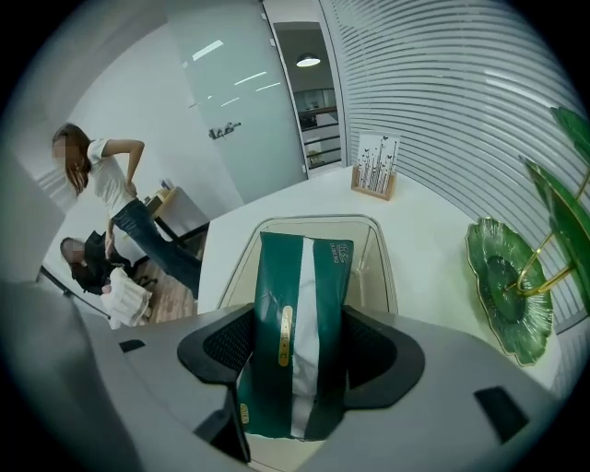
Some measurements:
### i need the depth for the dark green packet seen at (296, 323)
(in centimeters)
about 8.5 cm

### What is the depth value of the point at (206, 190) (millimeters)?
about 1491 mm

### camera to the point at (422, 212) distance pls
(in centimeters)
about 23.8 cm

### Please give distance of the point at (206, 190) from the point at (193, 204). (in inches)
about 11.4 in

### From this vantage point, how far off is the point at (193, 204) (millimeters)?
about 1543 mm

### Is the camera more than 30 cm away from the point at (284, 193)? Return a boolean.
true

